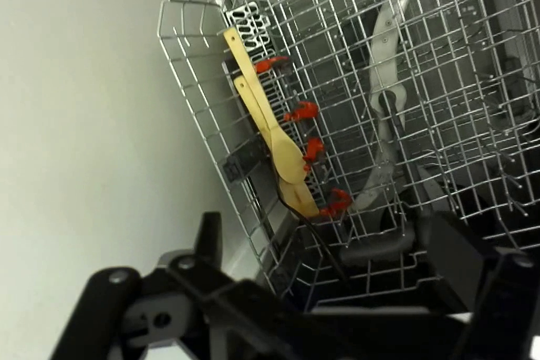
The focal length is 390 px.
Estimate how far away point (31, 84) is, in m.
0.490
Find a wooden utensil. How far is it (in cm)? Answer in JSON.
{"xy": [288, 156], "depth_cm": 71.4}
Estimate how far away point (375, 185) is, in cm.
71.0
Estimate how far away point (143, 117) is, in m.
0.663
